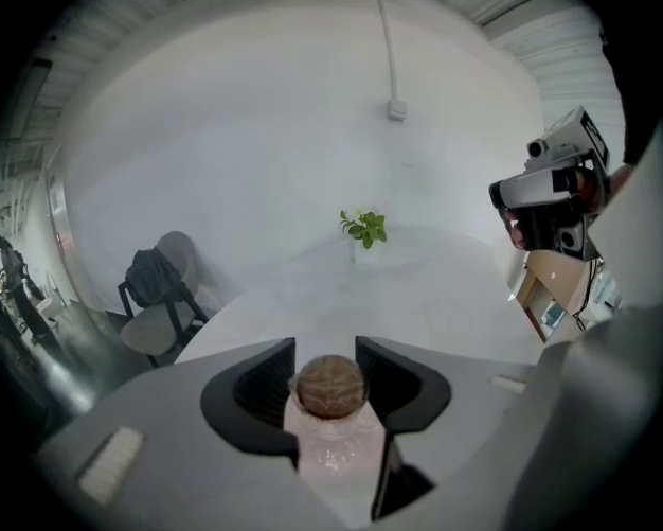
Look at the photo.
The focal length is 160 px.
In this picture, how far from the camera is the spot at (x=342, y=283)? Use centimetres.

34.3 centimetres.

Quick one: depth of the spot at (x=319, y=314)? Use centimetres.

26.6 centimetres.

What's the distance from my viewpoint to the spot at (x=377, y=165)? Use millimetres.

680 millimetres.

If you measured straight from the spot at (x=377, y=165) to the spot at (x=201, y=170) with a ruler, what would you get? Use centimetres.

87.3 centimetres.

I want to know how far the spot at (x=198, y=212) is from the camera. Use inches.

26.3 inches.

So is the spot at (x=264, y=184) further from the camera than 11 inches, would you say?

Yes.

